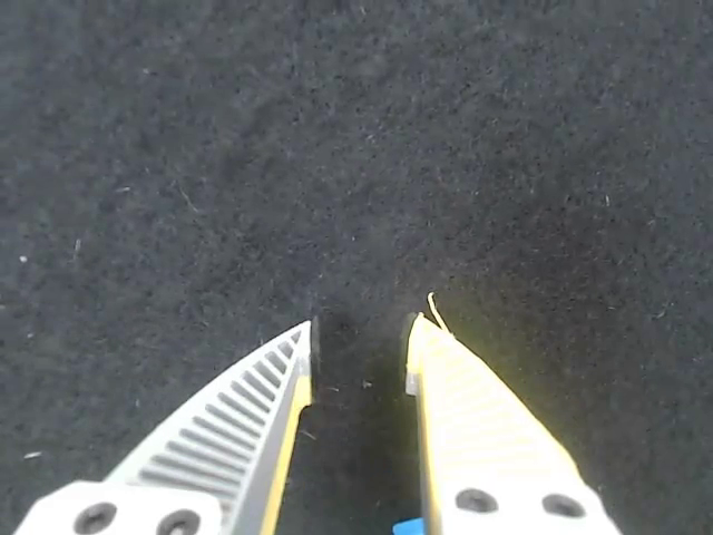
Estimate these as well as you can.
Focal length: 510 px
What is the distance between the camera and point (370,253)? 130 mm.
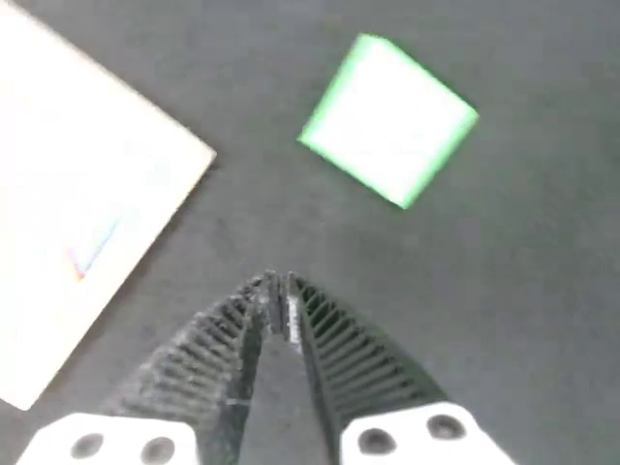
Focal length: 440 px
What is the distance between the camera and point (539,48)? 138 mm.
